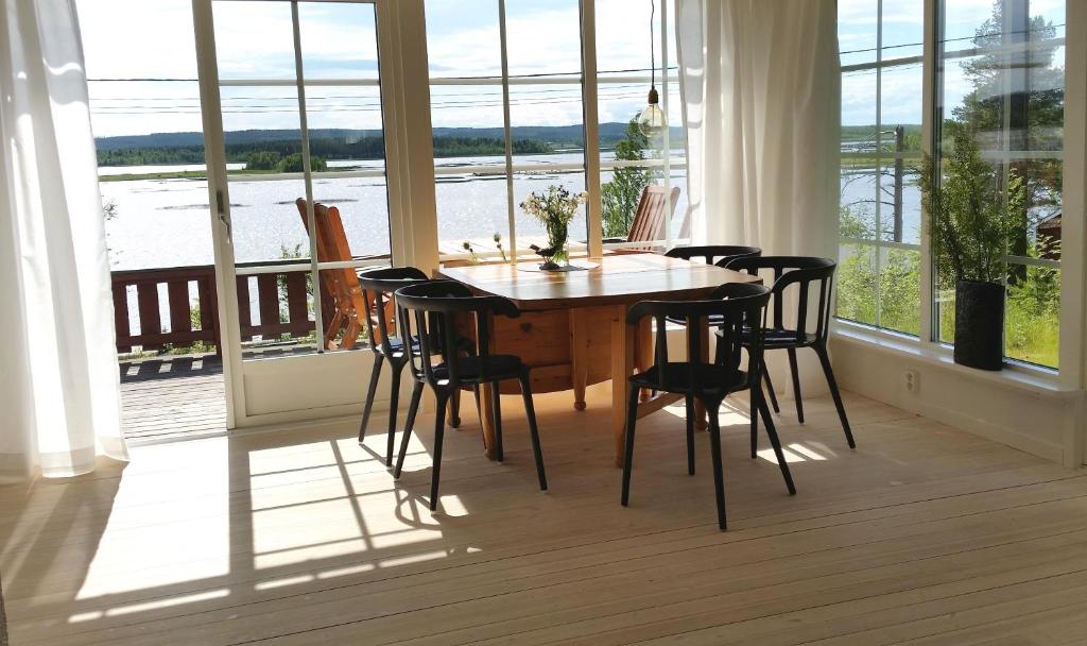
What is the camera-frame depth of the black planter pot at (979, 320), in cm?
428.1
